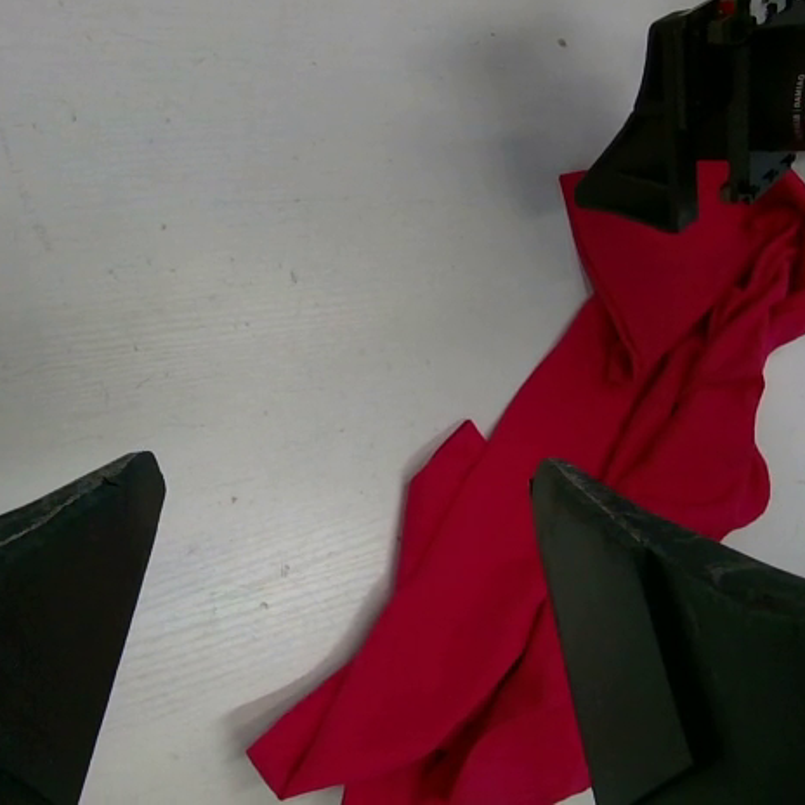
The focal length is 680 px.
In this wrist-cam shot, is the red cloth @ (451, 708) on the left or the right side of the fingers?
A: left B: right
B
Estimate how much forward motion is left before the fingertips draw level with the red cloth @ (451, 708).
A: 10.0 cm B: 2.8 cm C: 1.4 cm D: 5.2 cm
C
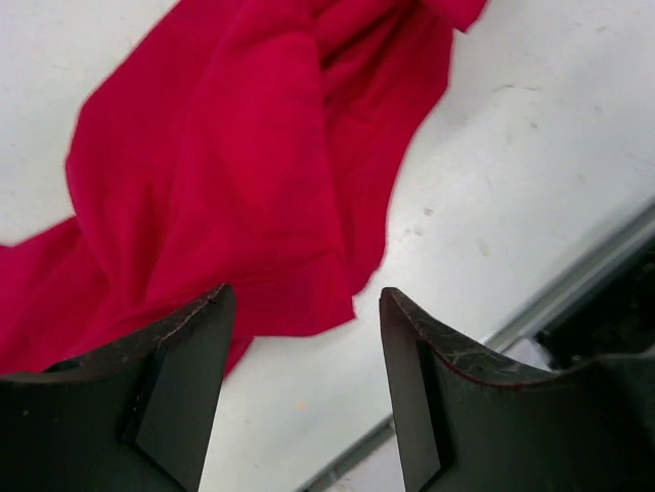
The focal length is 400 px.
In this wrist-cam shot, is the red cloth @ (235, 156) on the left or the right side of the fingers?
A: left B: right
A
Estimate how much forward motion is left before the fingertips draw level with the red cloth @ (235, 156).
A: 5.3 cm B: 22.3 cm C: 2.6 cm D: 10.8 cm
D
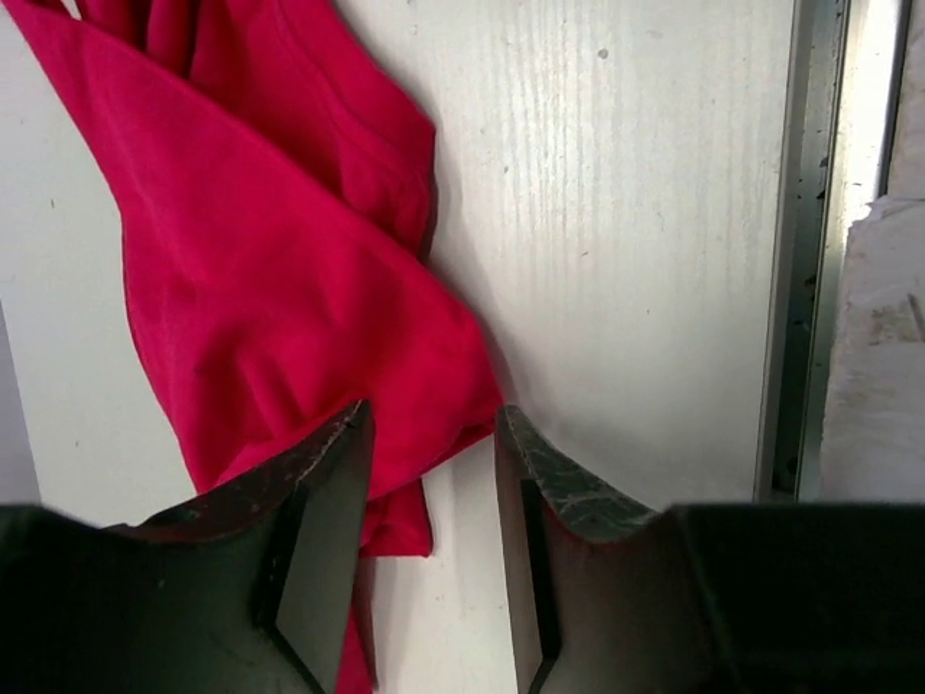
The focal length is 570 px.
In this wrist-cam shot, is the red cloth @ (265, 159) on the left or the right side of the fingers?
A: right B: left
B
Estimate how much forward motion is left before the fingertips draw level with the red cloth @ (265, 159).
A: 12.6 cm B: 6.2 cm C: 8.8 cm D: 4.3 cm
C
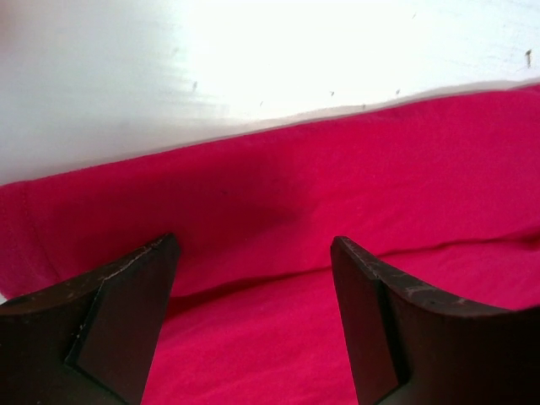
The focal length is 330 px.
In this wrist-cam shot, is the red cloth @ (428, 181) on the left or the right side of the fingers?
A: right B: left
A
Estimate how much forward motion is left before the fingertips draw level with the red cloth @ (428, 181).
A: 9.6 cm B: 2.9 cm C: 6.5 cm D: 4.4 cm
D
